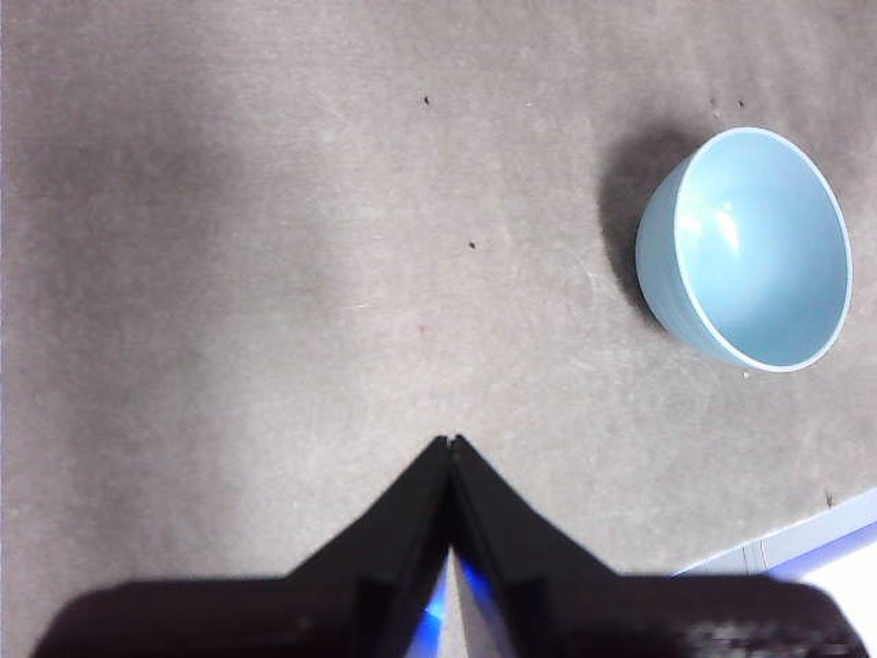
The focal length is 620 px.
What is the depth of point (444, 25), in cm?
31.2
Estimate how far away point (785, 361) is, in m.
0.30
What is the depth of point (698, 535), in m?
0.34
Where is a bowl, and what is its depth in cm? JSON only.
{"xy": [747, 247], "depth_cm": 36.1}
